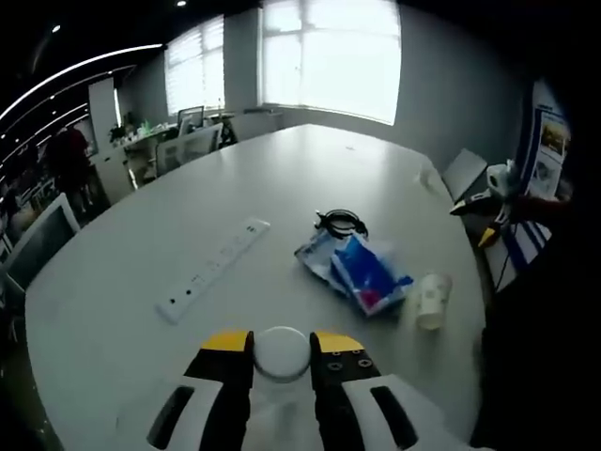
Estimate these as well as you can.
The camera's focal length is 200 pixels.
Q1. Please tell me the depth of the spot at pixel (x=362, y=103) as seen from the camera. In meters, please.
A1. The spot at pixel (x=362, y=103) lies at roughly 1.799 meters from the camera.

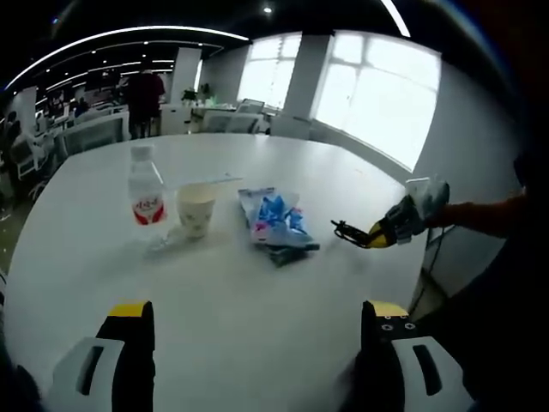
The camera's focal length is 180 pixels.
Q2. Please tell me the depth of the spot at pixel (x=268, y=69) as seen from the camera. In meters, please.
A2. The spot at pixel (x=268, y=69) lies at roughly 2.963 meters from the camera.

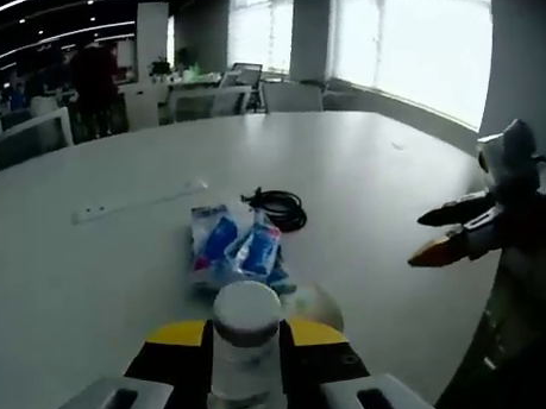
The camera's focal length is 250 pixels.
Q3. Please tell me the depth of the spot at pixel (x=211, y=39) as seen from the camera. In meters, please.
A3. The spot at pixel (x=211, y=39) lies at roughly 4.072 meters from the camera.

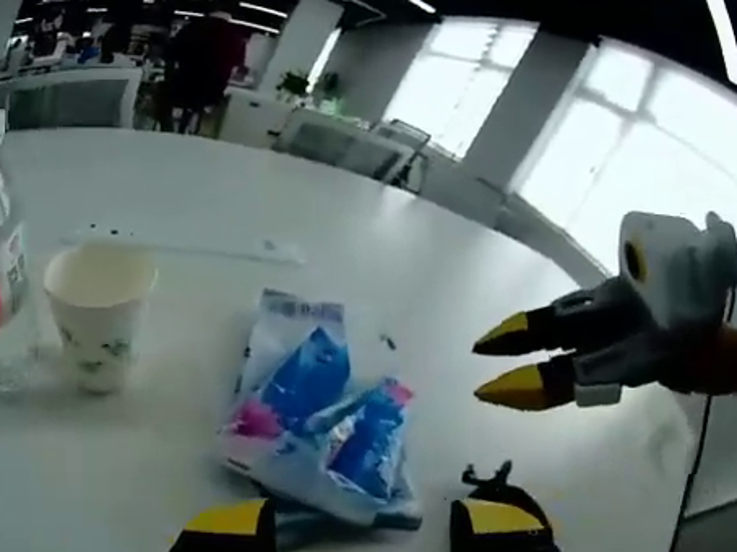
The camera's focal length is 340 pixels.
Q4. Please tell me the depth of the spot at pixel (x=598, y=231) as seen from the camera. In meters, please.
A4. The spot at pixel (x=598, y=231) lies at roughly 2.104 meters from the camera.

